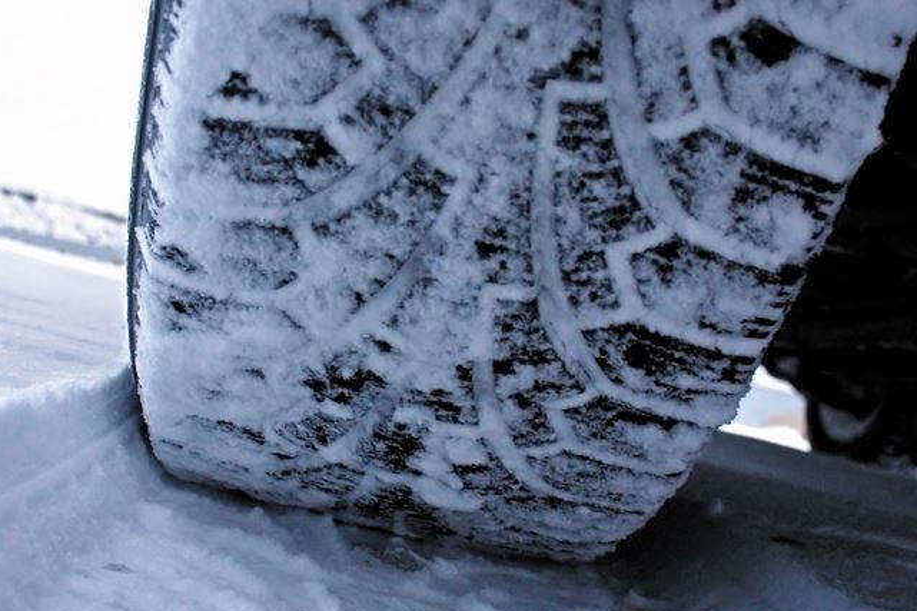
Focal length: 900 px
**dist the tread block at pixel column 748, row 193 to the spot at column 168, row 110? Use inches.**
About 6.3 in.

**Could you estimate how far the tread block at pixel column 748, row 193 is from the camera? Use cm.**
About 24.2 cm.

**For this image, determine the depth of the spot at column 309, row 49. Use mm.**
About 237 mm.

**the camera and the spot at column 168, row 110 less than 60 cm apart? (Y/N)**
Y.

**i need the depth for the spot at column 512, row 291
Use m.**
About 0.262 m.

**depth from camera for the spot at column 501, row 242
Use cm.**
About 25.5 cm.

